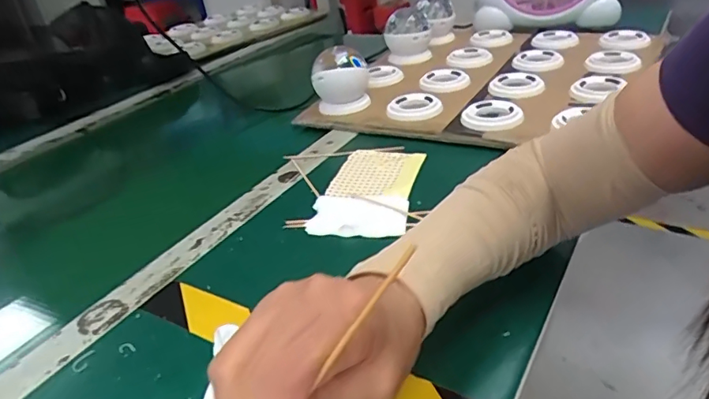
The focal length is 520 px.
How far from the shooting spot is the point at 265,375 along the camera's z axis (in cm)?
19.7

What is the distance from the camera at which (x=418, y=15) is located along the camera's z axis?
895 mm

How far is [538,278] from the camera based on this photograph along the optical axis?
39.1 centimetres

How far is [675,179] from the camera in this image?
315 millimetres

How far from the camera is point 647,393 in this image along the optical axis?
1.15 metres

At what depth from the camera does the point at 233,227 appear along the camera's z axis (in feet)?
1.73

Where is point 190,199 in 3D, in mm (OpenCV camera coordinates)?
(-304, 1, 963)

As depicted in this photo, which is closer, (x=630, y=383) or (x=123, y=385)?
(x=123, y=385)

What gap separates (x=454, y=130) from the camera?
2.050 ft

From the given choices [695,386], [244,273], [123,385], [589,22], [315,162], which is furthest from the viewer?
[695,386]

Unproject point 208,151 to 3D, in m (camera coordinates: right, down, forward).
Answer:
(-0.243, -0.081, 0.863)

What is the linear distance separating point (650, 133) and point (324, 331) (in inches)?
9.56

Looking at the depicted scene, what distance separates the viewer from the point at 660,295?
47.61 inches

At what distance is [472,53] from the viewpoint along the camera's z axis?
877 millimetres

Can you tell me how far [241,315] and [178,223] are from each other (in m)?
0.64

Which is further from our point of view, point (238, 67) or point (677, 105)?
point (238, 67)

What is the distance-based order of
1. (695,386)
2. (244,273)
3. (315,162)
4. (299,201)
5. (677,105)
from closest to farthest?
1. (677,105)
2. (244,273)
3. (299,201)
4. (315,162)
5. (695,386)

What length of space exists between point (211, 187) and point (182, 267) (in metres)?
0.49

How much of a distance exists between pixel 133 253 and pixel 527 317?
0.82 metres

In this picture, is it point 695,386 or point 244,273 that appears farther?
point 695,386

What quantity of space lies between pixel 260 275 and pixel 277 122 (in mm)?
440

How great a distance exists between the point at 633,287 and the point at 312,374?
1226 millimetres

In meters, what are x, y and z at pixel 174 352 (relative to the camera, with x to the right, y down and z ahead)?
(-0.132, 0.113, 0.383)
